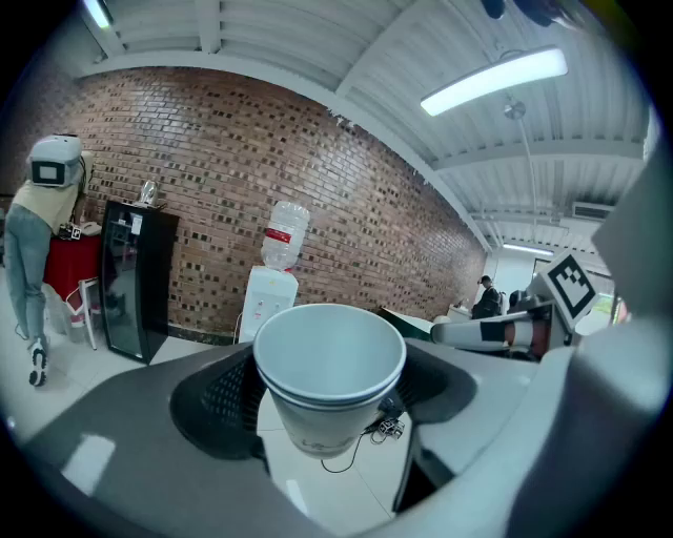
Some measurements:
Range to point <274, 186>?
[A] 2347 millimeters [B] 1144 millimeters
[B] 1144 millimeters
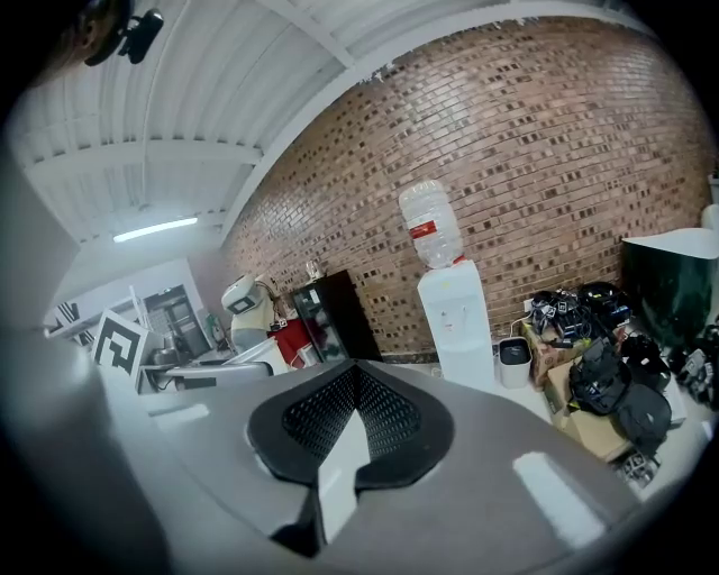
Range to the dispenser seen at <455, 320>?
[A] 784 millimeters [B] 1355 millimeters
[A] 784 millimeters
